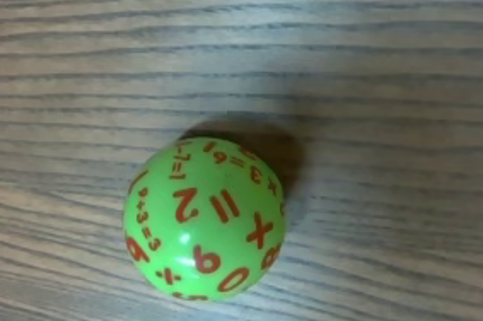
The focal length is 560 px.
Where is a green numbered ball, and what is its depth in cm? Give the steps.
Location: (205, 224)
Edges: (204, 139), (204, 299)
Size in the image = 299 - 139 = 160 px
Physical size ≈ 6.0 cm
Depth = focal length * physical size / size in the image = 560 * 6.0 / 160 = 21.0 cm
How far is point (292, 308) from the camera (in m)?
0.268
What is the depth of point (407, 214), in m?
0.242
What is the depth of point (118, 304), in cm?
29.1
